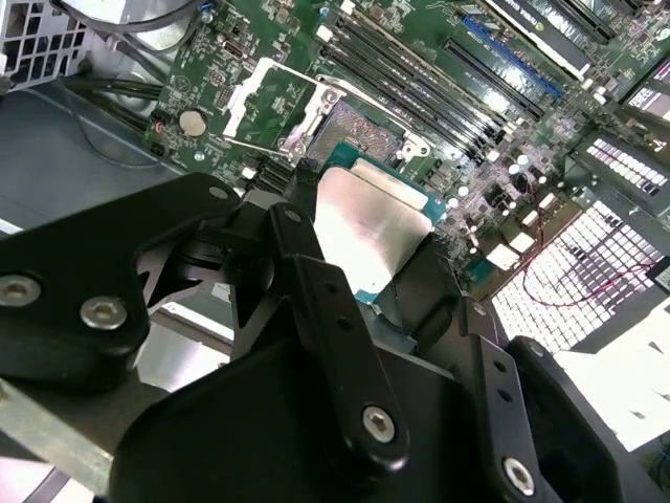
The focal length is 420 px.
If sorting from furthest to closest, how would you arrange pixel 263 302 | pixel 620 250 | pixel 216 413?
1. pixel 620 250
2. pixel 263 302
3. pixel 216 413

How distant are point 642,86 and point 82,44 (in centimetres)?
40.2

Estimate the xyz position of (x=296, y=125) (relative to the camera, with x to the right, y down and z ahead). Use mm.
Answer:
(-27, -91, 305)

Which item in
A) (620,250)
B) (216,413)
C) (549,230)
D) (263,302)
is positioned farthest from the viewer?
(549,230)

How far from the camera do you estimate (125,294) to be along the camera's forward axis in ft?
0.221

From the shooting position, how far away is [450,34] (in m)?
0.281

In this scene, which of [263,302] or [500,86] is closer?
[263,302]

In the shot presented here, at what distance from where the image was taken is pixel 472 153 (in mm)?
318

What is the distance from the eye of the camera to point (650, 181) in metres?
0.242

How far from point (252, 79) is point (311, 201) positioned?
0.544 ft

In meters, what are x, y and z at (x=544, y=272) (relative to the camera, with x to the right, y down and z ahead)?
(0.159, 0.018, 0.310)

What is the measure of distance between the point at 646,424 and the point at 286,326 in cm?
62.0

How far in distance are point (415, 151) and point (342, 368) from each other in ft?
0.911

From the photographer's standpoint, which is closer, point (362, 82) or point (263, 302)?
point (263, 302)

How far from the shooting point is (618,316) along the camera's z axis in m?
0.230

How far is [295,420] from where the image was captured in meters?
0.066

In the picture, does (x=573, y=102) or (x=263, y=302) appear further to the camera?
(x=573, y=102)

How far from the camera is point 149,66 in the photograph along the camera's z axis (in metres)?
0.310

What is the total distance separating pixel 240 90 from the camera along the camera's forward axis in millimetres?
259

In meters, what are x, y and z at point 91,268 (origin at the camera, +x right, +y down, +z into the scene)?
(-0.040, 0.003, 0.069)

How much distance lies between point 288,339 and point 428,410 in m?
0.030

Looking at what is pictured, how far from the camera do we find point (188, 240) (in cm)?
9.8

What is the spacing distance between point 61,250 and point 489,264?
34.6 centimetres
